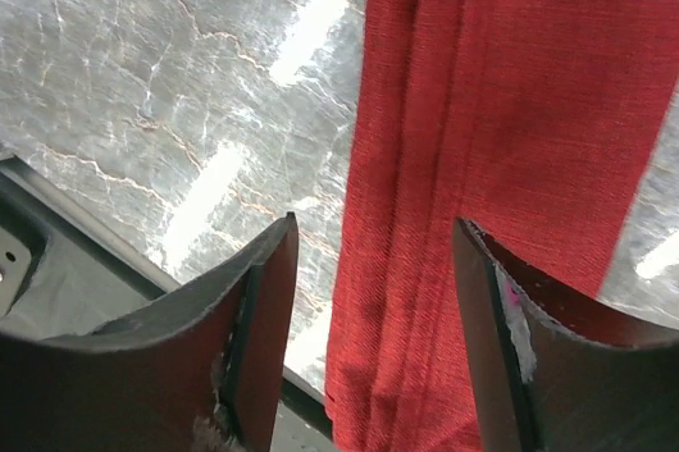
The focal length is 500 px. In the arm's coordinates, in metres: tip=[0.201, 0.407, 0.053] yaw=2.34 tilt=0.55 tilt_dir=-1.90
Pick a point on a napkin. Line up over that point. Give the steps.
Napkin: at (538, 106)
Going straight down, the gripper lands at: (388, 203)
Gap right in the picture: about 0.044 m
Gap up in the picture: about 0.035 m
Picture right, in the arm's axes = (cos(yaw), sin(yaw)) = (cos(2.34), sin(2.34)) = (-0.696, 0.718)
Picture up, in the arm's axes = (-sin(yaw), cos(yaw)) = (-0.718, -0.696)
Move = gap right * picture right + gap up * picture up = 0.044 * (-0.696, 0.718) + 0.035 * (-0.718, -0.696) = (-0.056, 0.007) m
Goal = tip + move = (0.201, 0.407) + (-0.056, 0.007) = (0.145, 0.414) m
Distance to move = sqrt((-0.056)^2 + 0.007^2) = 0.056 m
Lined up to begin with (within 0.02 m)? 0.056 >= 0.02, so no
